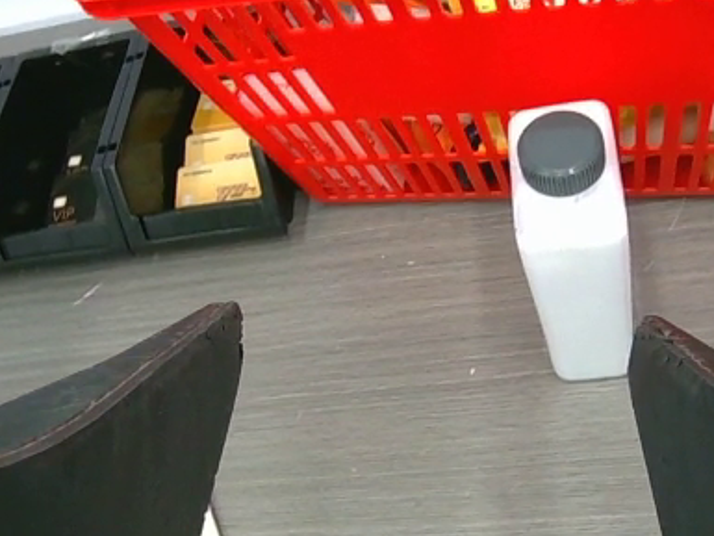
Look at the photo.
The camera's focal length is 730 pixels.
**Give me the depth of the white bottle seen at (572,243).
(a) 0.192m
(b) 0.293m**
b

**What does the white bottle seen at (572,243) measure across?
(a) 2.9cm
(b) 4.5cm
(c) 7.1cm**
b

